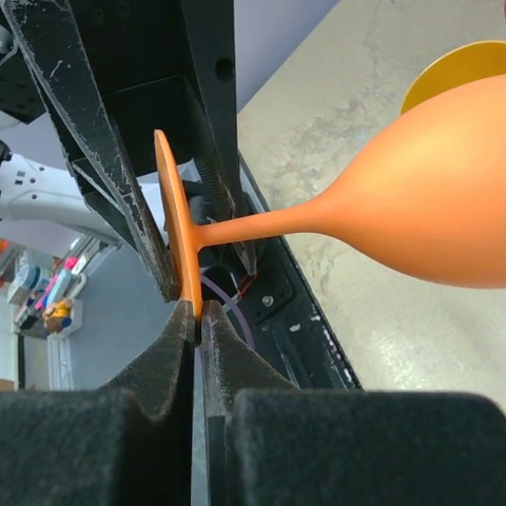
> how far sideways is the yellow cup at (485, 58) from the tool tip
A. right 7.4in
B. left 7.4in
A
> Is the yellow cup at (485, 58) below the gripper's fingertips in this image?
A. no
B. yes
A
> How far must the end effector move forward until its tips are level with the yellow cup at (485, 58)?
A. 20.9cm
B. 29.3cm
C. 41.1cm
A
